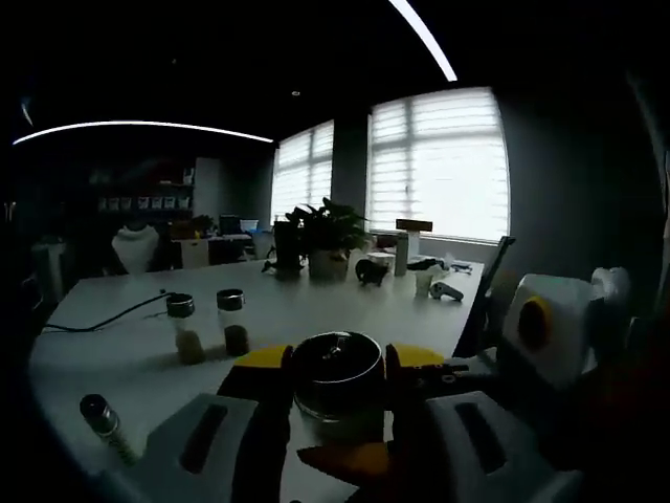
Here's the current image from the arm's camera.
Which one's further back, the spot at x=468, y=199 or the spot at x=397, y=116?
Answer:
the spot at x=397, y=116
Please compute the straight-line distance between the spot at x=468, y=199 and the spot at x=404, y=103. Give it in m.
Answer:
1.47 m
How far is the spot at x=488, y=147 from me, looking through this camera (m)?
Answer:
1.68 m
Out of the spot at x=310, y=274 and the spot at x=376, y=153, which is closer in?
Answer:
the spot at x=310, y=274
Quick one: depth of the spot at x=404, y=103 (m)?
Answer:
2.26 m
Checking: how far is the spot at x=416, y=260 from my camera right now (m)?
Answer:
1.54 m
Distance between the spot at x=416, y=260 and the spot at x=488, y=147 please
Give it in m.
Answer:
1.46 m
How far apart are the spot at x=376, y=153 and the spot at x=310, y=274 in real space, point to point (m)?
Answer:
2.17 m
